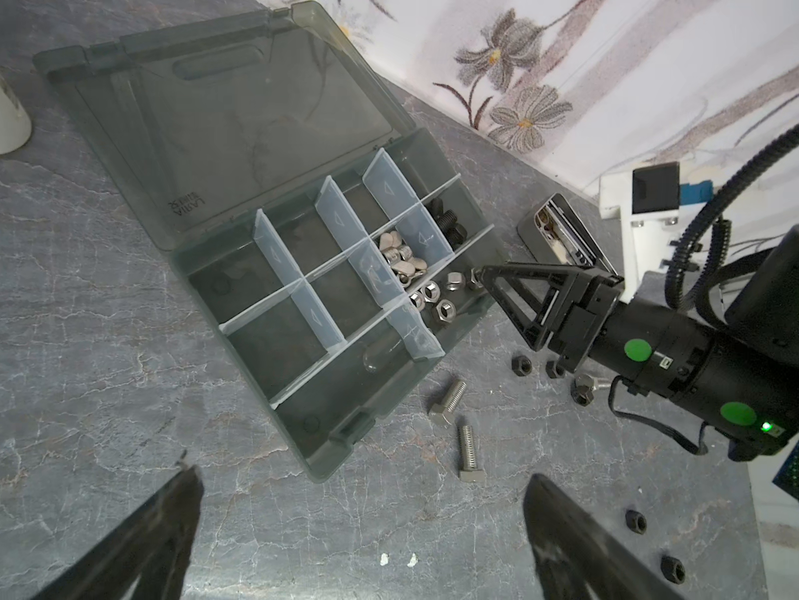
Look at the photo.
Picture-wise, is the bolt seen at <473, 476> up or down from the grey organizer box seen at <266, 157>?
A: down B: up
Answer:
A
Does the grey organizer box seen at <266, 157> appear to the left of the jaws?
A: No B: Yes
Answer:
B
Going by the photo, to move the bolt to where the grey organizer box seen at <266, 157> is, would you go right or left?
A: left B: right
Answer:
A
